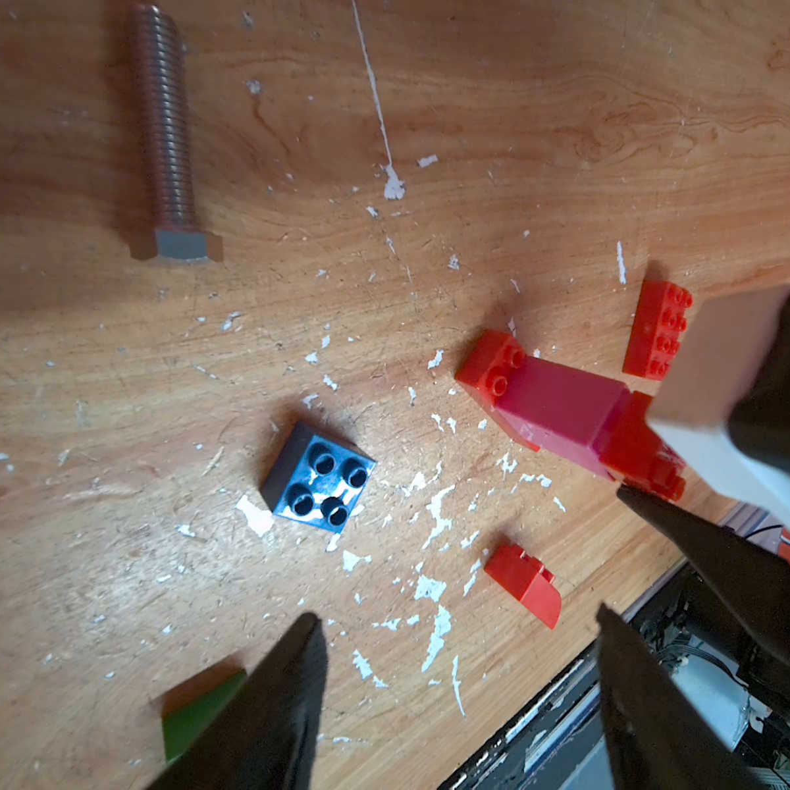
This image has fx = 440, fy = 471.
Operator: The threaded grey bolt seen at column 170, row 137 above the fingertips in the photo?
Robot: yes
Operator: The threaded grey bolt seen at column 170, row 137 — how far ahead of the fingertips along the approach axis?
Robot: about 3.3 in
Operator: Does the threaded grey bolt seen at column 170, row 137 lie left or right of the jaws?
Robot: left
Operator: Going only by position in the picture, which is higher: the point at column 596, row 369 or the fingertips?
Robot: the point at column 596, row 369
